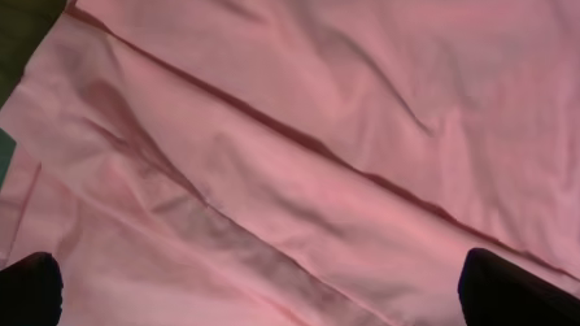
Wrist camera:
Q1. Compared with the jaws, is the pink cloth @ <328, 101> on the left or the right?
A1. Right

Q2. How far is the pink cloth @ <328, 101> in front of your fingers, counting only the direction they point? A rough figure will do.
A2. 0.17 meters

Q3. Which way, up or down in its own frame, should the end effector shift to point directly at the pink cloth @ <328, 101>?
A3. Down

